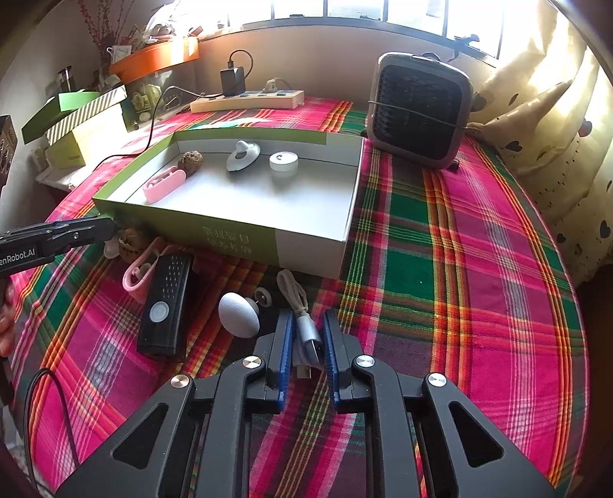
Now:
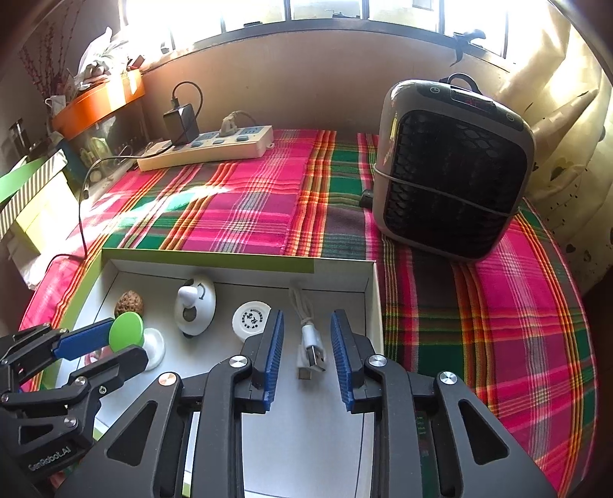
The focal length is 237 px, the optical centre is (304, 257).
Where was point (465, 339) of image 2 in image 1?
[430, 201]
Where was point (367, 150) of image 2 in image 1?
hidden
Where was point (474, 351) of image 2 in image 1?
[437, 208]
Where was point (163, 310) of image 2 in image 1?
[216, 165]
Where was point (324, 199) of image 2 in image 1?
[336, 129]
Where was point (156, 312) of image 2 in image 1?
[210, 166]
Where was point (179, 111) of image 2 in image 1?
[234, 70]
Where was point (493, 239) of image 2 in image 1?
[448, 145]
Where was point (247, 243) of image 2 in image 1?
hidden
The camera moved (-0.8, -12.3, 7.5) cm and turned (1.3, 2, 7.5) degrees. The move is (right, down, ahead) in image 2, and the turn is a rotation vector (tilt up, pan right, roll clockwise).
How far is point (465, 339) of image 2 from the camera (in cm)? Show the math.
In image 1: (430, 201)
Lens distortion: too large to triangulate
Estimated depth ≈ 13.3 cm
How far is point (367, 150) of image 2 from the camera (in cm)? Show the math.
In image 1: hidden, so can't triangulate
Estimated depth ≈ 31.5 cm
